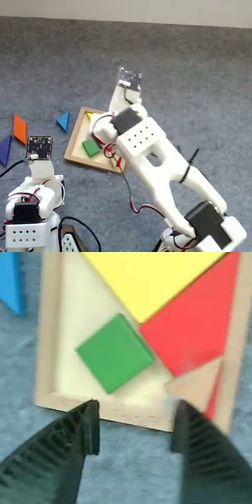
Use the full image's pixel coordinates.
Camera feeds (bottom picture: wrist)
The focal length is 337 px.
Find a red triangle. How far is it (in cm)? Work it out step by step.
Location: (201, 321)
Opposite edges: (187, 287), (227, 336)
Size in pixels = sqrt((227 - 187)**2 + (336 - 287)**2) = 63 px
Physical size ~ 3.4 cm
Distance = focal length * physical size / size in pixels = 337 * 3.4 / 63 = 18.2 cm
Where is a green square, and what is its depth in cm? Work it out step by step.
Location: (115, 352)
Opposite edges: (91, 372), (139, 335)
Size in pixels = sqrt((139 - 91)**2 + (372 - 335)**2) = 61 px
Physical size ~ 3.7 cm
Distance = focal length * physical size / size in pixels = 337 * 3.7 / 61 = 20.4 cm
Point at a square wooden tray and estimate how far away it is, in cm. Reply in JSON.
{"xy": [49, 310], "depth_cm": 20.8}
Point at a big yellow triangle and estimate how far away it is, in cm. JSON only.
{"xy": [156, 265], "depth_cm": 18.4}
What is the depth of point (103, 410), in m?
0.21
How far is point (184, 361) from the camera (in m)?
0.19
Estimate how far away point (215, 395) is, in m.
0.19
